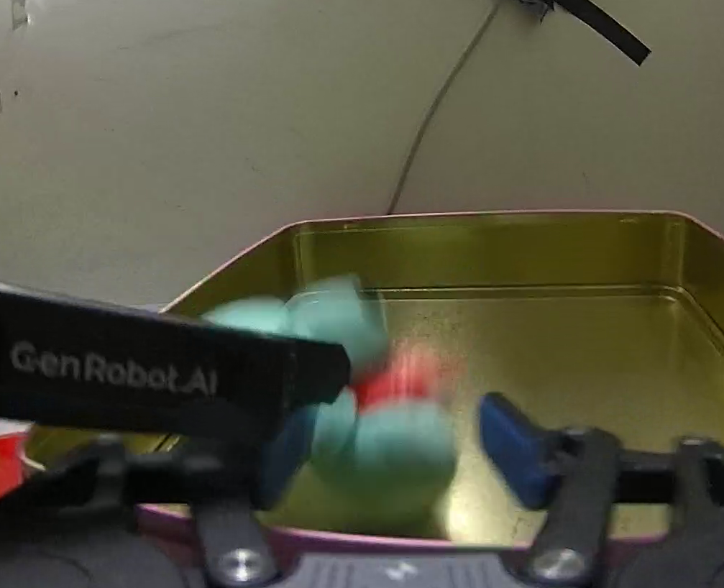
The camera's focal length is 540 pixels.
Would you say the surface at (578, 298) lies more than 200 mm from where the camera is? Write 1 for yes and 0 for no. 1
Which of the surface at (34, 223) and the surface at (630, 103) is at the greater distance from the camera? surface at (34, 223)
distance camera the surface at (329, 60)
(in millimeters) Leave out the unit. 360
